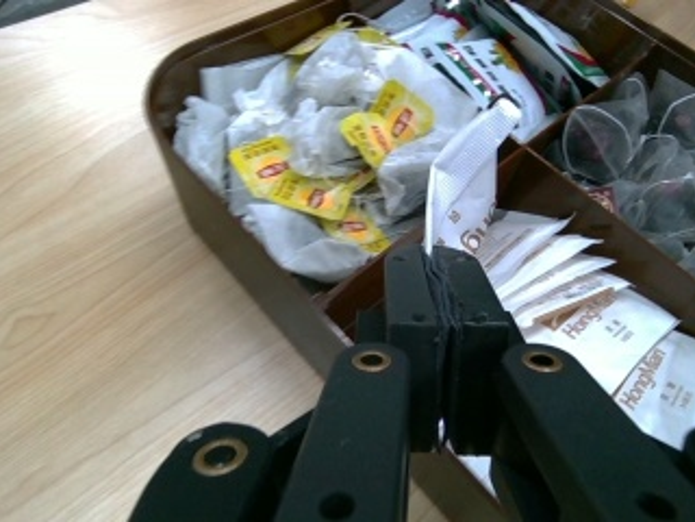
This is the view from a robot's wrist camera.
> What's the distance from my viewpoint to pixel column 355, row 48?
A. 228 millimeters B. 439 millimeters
A. 228 millimeters
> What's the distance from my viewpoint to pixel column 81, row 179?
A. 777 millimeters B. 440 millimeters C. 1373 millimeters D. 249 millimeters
D. 249 millimeters
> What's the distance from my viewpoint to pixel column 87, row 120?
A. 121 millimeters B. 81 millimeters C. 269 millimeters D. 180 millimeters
C. 269 millimeters
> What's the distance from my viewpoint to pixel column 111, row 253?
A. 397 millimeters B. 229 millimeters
B. 229 millimeters
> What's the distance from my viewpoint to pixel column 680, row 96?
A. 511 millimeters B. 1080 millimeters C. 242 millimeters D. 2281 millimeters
C. 242 millimeters
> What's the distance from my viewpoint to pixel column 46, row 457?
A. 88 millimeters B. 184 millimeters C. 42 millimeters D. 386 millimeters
B. 184 millimeters
